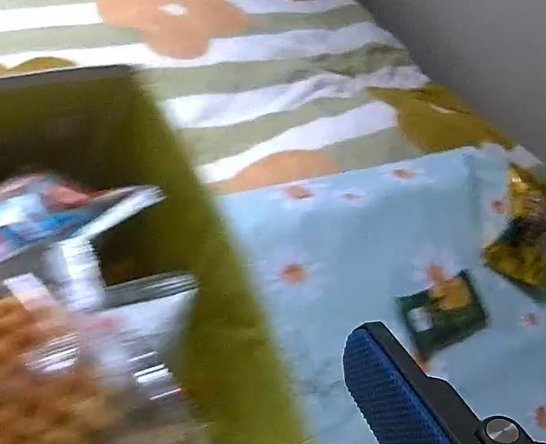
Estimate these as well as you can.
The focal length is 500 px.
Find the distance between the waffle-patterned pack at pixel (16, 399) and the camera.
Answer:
6.2 inches
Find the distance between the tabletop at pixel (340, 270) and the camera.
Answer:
16.4 inches
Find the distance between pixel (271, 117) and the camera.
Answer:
30.9 inches
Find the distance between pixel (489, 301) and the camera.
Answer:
17.6 inches
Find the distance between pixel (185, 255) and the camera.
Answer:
11.0 inches
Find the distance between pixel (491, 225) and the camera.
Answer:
20.2 inches
